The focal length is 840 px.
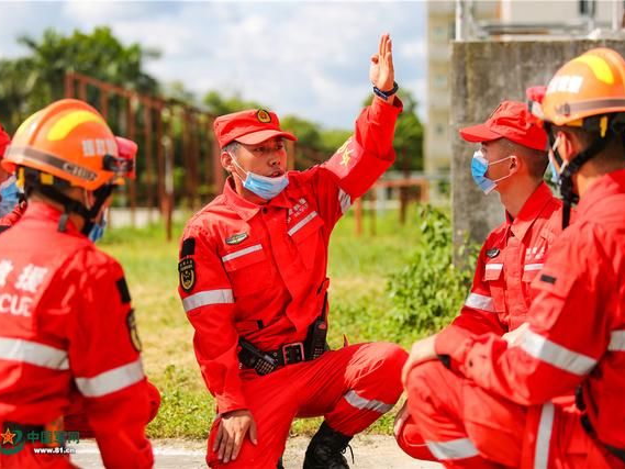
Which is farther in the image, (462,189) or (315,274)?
(462,189)

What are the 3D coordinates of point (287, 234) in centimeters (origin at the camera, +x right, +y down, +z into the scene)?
(-13, 0, 440)

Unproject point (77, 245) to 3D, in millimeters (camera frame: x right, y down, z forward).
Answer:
(-835, 39, 2986)

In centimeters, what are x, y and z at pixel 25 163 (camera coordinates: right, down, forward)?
(-105, -26, 309)

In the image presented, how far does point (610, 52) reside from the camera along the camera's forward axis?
3174mm

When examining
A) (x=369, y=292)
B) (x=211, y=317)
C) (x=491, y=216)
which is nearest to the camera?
(x=211, y=317)

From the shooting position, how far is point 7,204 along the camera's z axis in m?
4.65

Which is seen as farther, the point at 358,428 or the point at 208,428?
the point at 208,428

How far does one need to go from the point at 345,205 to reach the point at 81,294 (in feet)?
6.76

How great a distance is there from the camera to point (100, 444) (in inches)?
122

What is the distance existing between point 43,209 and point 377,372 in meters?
1.86

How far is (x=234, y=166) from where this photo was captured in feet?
14.7

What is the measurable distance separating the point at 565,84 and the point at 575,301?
0.84 m

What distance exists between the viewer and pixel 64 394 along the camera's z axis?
3083 millimetres

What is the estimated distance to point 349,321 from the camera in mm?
8214

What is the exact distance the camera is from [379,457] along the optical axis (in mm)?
4851

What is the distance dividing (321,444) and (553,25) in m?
7.23

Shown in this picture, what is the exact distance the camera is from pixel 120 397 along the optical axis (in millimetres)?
3029

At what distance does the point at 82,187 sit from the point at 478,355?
1608mm

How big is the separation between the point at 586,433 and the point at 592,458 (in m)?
0.09

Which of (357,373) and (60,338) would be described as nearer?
(60,338)

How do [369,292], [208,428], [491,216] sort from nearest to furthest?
1. [208,428]
2. [491,216]
3. [369,292]

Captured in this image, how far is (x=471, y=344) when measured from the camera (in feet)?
10.4
